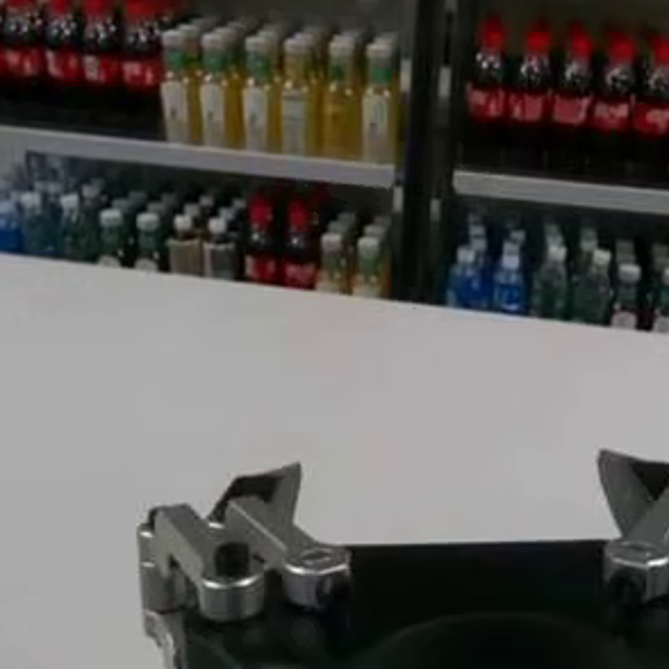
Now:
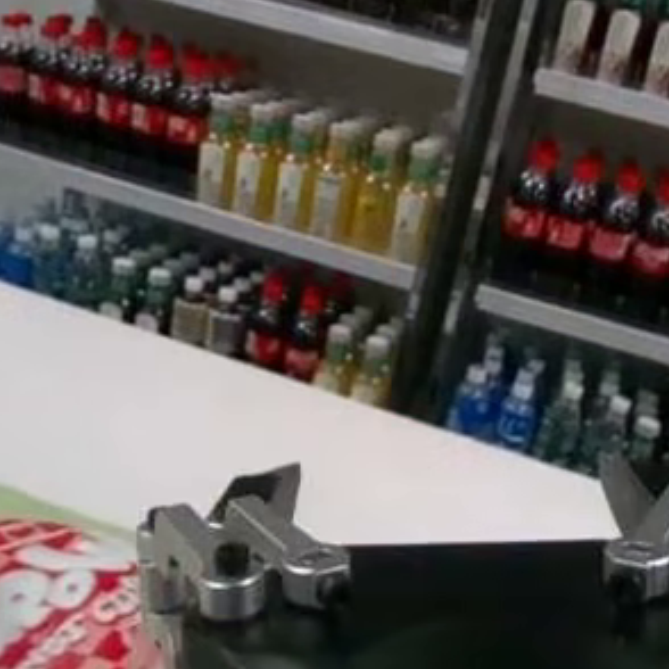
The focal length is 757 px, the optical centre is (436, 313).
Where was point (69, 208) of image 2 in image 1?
[37, 170]
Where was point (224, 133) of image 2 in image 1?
[180, 69]
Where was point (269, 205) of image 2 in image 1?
[239, 133]
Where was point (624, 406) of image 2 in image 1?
[605, 257]
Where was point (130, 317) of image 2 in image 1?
[129, 264]
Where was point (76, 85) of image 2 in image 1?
[21, 47]
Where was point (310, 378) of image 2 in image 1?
[312, 287]
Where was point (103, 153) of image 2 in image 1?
[64, 111]
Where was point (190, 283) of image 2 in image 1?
[178, 222]
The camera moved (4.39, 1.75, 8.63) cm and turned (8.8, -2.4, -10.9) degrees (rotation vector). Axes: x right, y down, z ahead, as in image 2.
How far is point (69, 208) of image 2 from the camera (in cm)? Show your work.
Same point in image 1: (37, 170)
Lens distortion: small
Without the rotation = (37, 170) rotated by (-8.8, 2.4, 10.9) degrees = (107, 223)
Disparity in x = 107 - 69 = 38 px
Pixels from centre = 107 - 436 = -329 px
Depth = (focal length * move right - pixels from centre * move ahead) / disparity = (757 * 4.39 - (-329) * 8.63) / 38 = (3323.23 - (-2839.27)) / 38 = 6162.5 / 38 = 162.2 cm
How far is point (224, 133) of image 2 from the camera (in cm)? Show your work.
Same point in image 1: (180, 69)
Lens distortion: small
Without the rotation = (180, 69) rotated by (-8.8, 2.4, 10.9) degrees = (261, 155)
Disparity in x = 261 - 224 = 37 px
Pixels from centre = 261 - 436 = -175 px
Depth = (focal length * move right - pixels from centre * move ahead) / disparity = (757 * 4.39 - (-175) * 8.63) / 37 = (3323.23 - (-1510.25)) / 37 = 4833.48 / 37 = 130.6 cm
